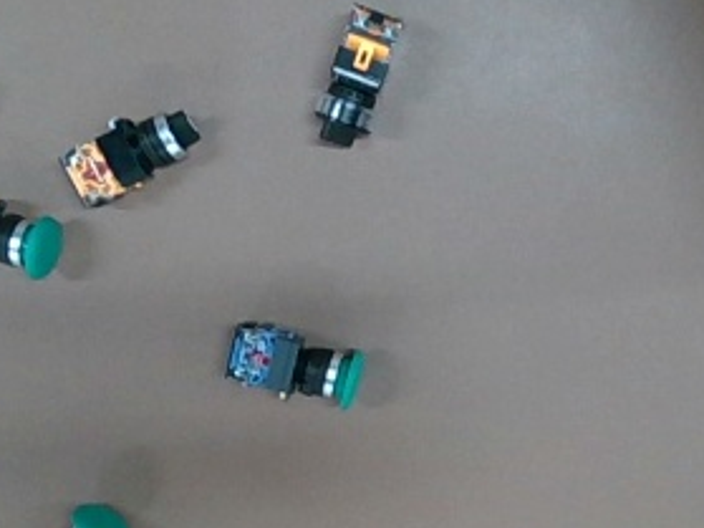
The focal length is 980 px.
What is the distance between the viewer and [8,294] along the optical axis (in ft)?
2.037

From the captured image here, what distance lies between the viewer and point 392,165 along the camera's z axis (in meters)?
0.595

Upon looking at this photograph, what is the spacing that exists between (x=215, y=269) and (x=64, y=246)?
0.308 ft

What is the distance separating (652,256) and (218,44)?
289 mm

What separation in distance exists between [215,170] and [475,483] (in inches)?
9.98

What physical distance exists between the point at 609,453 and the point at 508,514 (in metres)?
0.076

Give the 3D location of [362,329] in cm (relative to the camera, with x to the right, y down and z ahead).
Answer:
(0.7, 4.2, 60.8)

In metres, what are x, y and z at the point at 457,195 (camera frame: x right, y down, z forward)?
(0.064, -0.040, 0.594)

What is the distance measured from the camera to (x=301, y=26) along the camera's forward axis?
23.23 inches

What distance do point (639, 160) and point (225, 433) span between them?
307mm

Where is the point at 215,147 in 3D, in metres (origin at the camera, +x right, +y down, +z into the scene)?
(-0.081, -0.068, 0.601)

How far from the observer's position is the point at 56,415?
628mm

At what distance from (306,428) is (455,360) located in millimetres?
104

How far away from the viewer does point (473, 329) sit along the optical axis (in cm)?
60.3

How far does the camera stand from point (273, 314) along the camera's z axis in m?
0.610

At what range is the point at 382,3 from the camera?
58.5 centimetres

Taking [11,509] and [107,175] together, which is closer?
[107,175]

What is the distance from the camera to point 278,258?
23.87 inches

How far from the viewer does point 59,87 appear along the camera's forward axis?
1.981 feet

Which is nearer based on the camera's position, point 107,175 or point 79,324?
point 107,175
